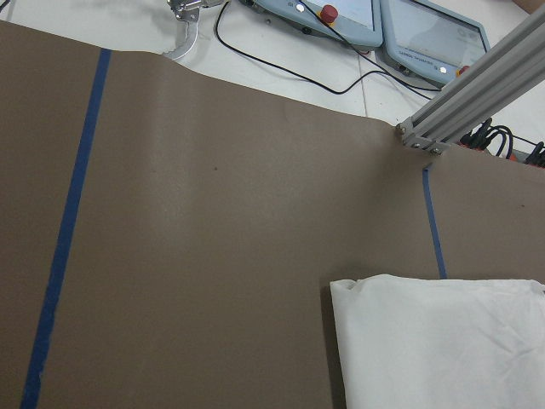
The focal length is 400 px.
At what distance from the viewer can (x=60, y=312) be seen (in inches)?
11.67

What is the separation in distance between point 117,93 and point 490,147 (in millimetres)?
649

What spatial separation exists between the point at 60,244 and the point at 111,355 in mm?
96

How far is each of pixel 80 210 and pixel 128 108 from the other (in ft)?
0.378

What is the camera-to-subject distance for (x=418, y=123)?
0.507m

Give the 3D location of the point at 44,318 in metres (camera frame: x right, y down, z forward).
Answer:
(-0.168, 0.082, 0.291)

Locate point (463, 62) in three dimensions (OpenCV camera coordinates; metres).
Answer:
(0.402, -0.304, 0.833)

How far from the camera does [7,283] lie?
0.953 feet

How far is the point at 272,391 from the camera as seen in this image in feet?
1.099

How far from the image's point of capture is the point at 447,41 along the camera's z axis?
843mm

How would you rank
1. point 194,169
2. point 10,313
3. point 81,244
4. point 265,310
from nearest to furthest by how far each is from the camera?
point 10,313 < point 81,244 < point 265,310 < point 194,169

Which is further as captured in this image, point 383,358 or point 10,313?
point 383,358

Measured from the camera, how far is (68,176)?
339 millimetres

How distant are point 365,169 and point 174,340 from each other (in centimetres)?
29.4

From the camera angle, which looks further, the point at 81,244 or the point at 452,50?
the point at 452,50

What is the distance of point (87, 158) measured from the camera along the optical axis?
351mm

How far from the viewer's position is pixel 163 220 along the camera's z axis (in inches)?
14.06

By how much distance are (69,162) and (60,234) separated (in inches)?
2.63

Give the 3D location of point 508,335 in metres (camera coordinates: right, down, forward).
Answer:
(0.275, 0.150, 0.460)

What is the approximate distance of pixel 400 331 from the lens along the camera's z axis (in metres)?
0.405

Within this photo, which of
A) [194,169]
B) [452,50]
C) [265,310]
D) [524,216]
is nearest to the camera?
[265,310]

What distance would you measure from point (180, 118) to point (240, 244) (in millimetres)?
144
